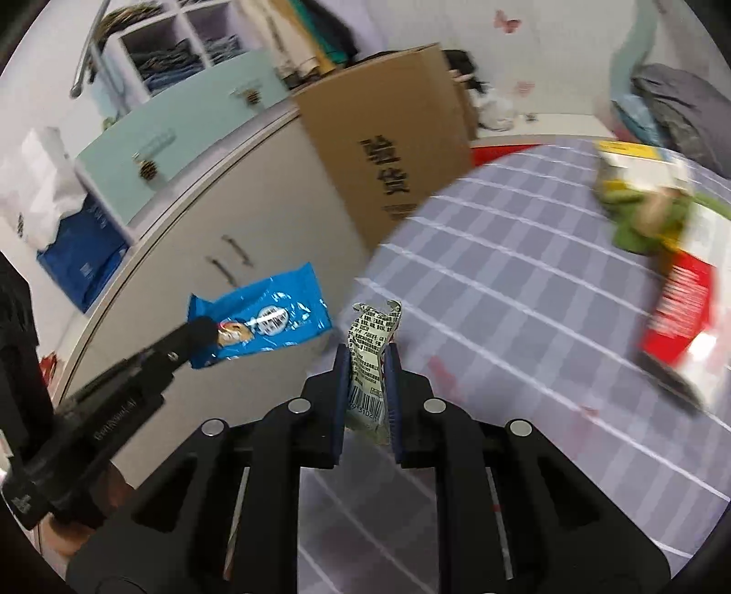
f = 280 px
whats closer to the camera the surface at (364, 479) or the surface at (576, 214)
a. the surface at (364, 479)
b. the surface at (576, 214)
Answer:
a.
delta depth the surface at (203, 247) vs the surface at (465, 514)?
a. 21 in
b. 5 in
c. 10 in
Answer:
a.
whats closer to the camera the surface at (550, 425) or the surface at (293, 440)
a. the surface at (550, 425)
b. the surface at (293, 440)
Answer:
b.
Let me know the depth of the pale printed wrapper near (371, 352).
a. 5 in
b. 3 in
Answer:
a.
